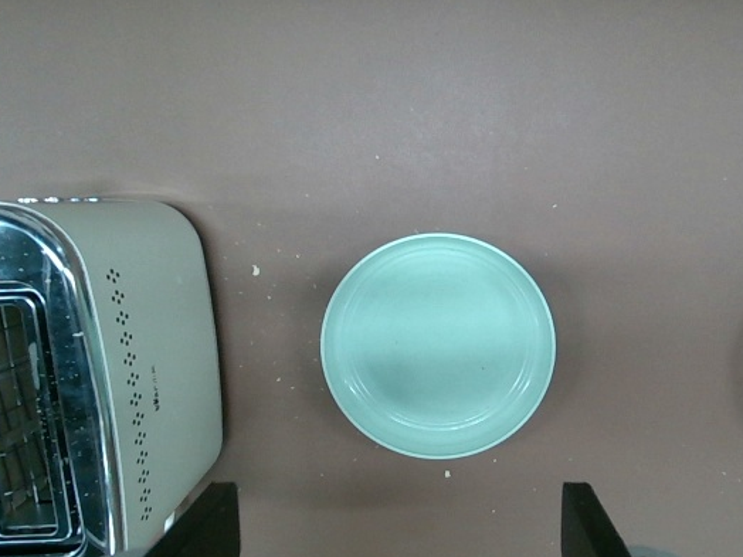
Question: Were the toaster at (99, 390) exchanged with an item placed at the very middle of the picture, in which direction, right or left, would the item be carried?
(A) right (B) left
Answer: (B)

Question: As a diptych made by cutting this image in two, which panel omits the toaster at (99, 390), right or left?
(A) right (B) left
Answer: (A)

